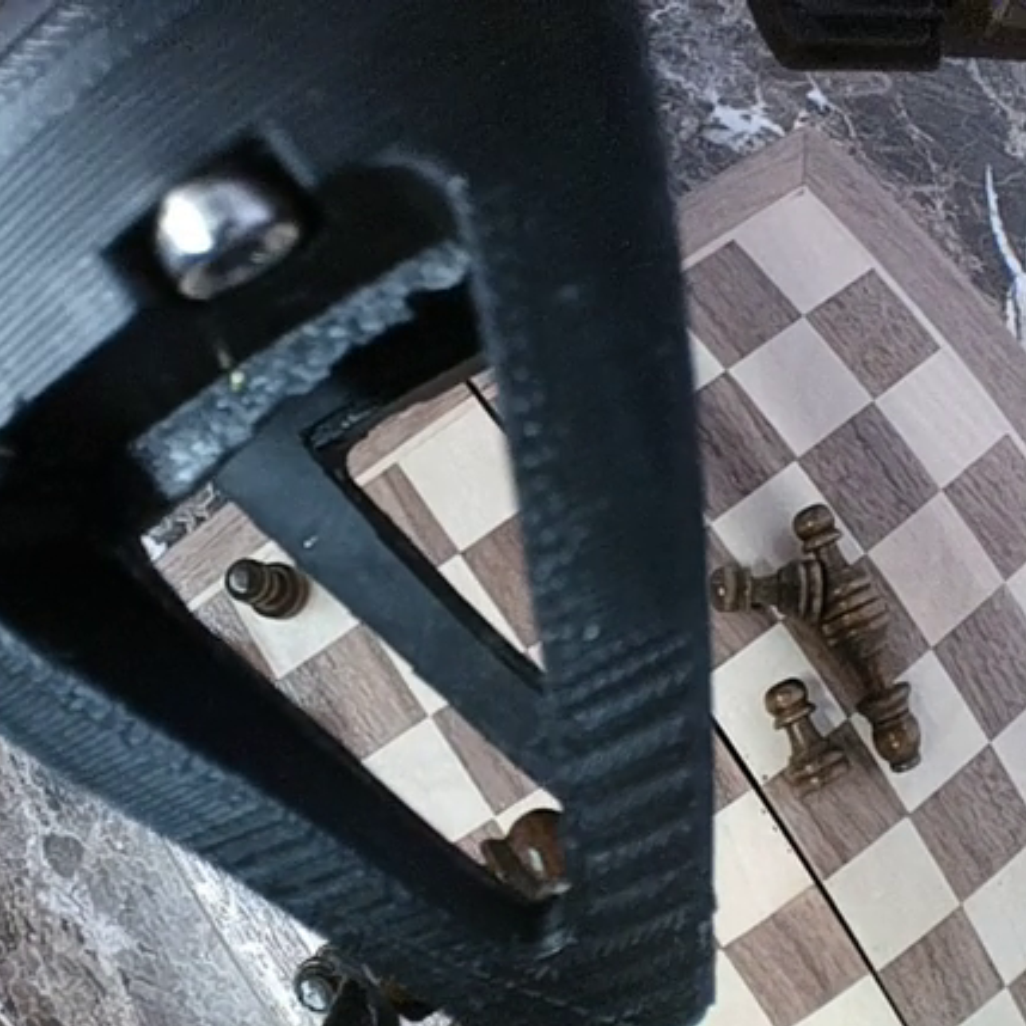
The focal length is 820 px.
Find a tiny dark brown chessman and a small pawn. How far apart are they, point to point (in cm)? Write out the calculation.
Tiny dark brown chessman: at (269, 587), depth: about 21.2 cm
Small pawn: at (816, 759), depth: about 17.7 cm
Gap in the image plane: about 14.0 cm
Depth gap = 21.2 - 17.7 = 3.5 cm
Total distance = sqrt(gap in the image plane^2 + depth gap^2) = sqrt(14.0^2 + 3.5^2) = 14.4 cm
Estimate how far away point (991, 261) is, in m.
0.218
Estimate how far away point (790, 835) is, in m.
0.184
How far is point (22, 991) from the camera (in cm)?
24.4
